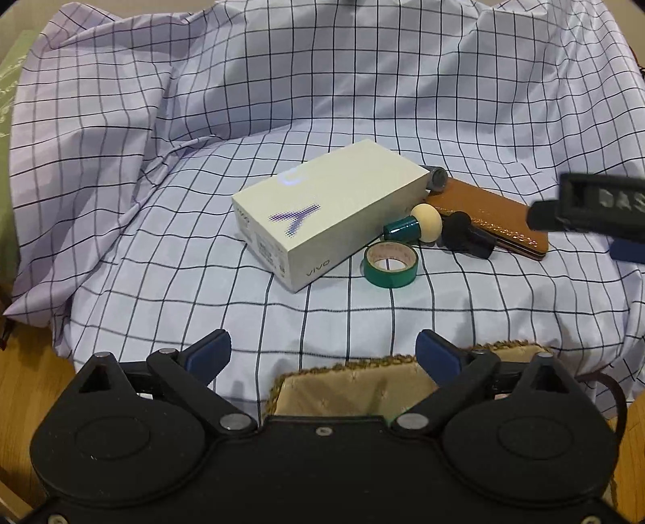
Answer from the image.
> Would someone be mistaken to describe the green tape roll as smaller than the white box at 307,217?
no
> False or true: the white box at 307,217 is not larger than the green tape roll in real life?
false
